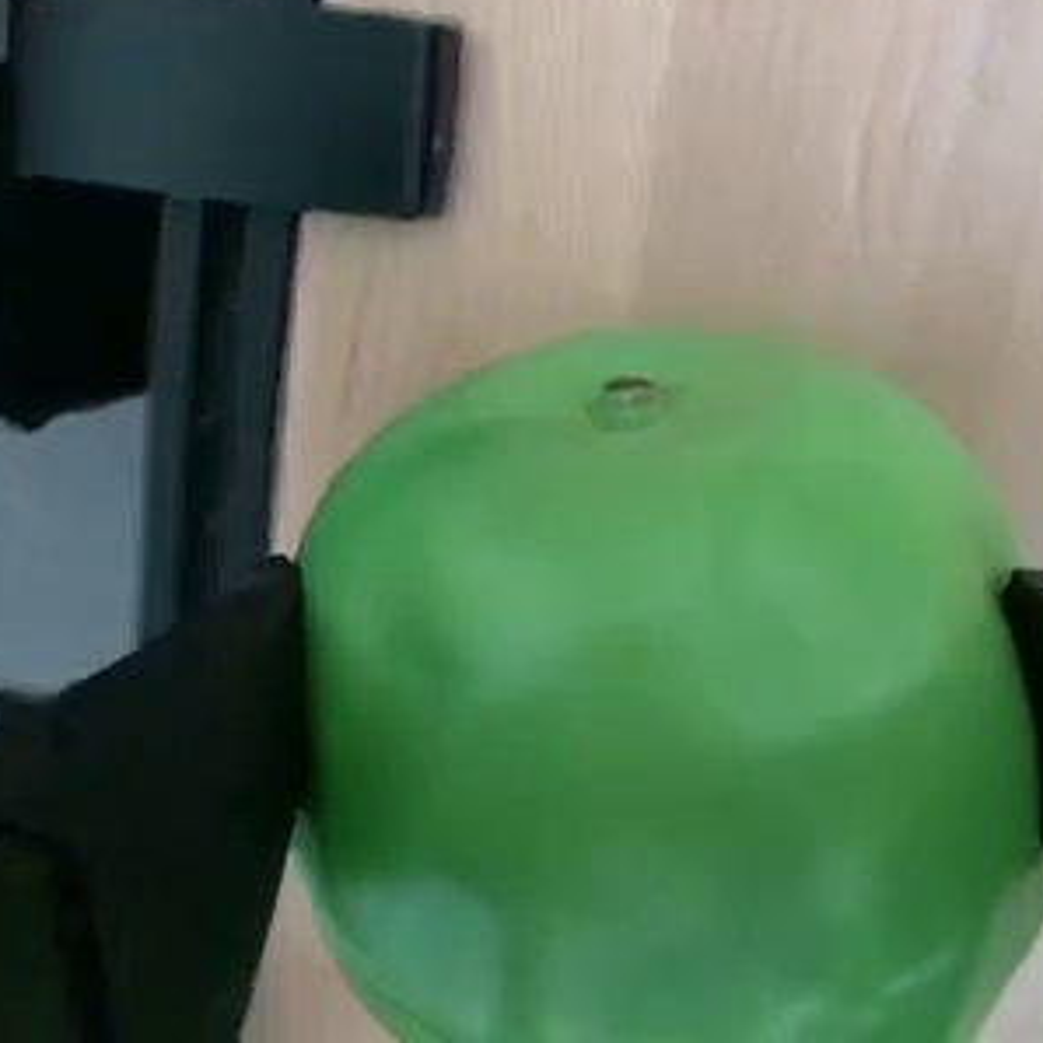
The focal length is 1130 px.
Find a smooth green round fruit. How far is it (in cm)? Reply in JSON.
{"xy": [670, 831], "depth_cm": 8.1}
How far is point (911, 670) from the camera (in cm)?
8.5
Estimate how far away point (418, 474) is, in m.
0.094
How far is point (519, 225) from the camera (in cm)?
10.9
